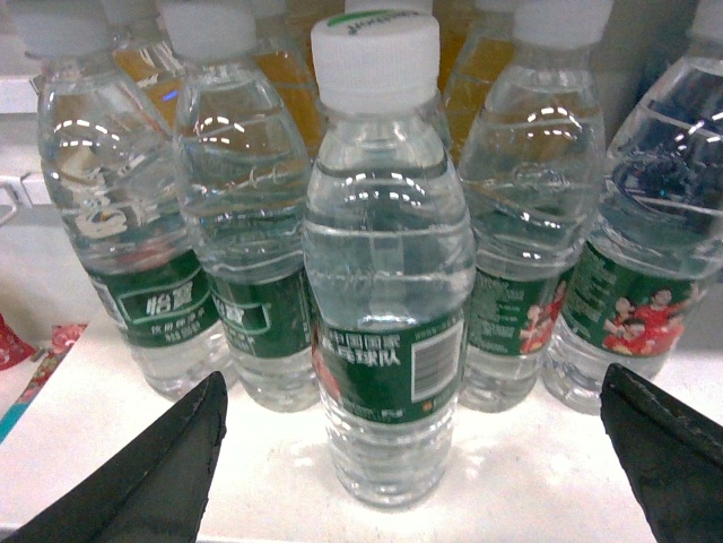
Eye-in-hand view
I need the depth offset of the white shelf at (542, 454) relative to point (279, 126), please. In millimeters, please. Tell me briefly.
The difference in camera distance, the white shelf at (542, 454) minus point (279, 126), is 79 millimetres.
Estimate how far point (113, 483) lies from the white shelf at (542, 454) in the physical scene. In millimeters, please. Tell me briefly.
The vector from the white shelf at (542, 454) to point (113, 483) has a length of 251 millimetres.
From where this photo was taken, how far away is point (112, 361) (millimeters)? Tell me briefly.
The range from the camera to point (112, 361) is 324 millimetres.
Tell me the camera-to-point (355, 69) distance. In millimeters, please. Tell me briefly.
The estimated depth of point (355, 69) from the camera is 107 millimetres.
